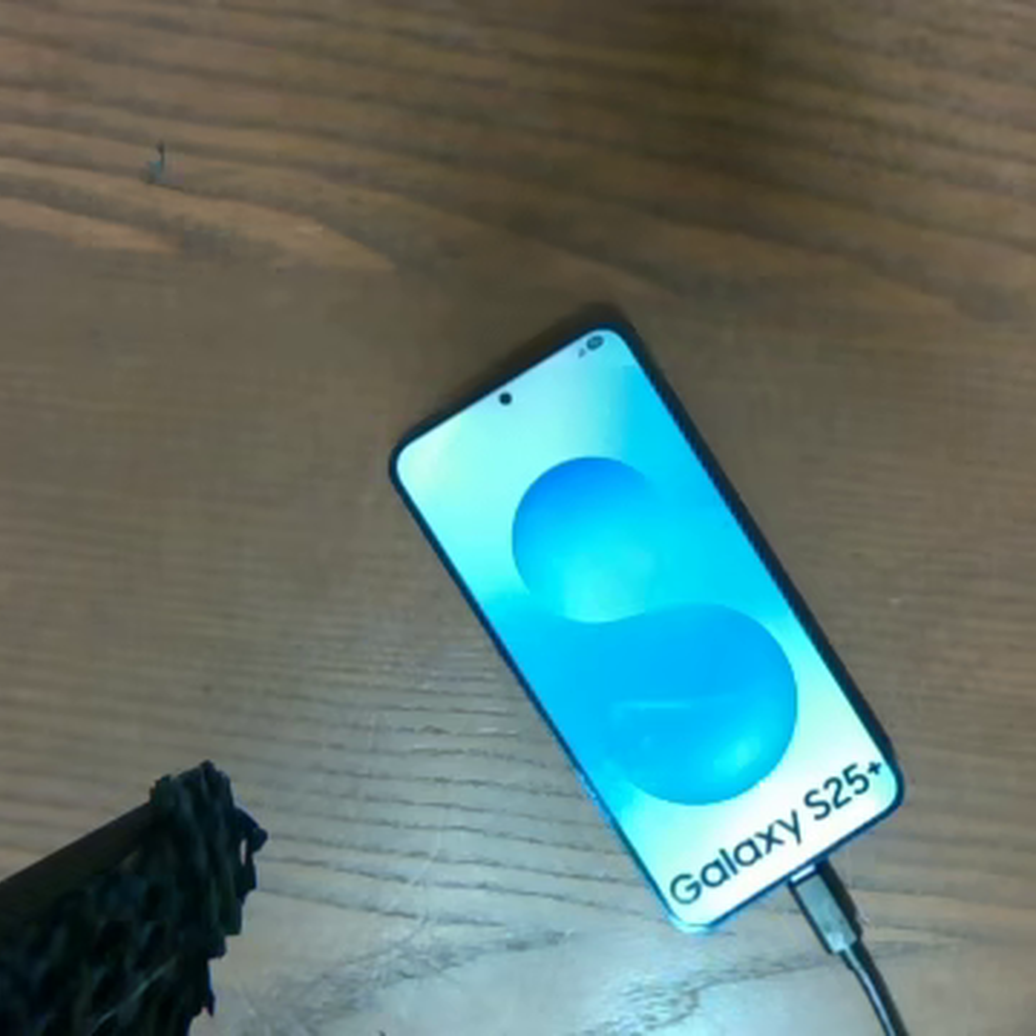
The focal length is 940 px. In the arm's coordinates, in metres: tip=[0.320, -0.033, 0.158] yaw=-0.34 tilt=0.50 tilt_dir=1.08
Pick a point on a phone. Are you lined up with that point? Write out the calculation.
Phone: at (576, 507)
Going straight down, the gripper lands at: (600, 667)
Error right in the image: about -0.007 m
Error up in the image: about 0.043 m
Image right, in the arm's axes = (cos(yaw), sin(yaw)) = (cos(-0.34), sin(-0.34)) = (0.943, -0.333)
Image up, in the arm's axes = (-sin(yaw), cos(yaw)) = (0.333, 0.943)
Move = error right * image right + error up * image up = -0.007 * (0.943, -0.333) + 0.043 * (0.333, 0.943) = (0.008, 0.043) m
Target = tip + move = (0.320, -0.033) + (0.008, 0.043) = (0.328, 0.010) m
Length of the move = sqrt(0.008^2 + 0.043^2) = 0.044 m
Lined up (within 0.02 m)? 0.044 >= 0.02, so no
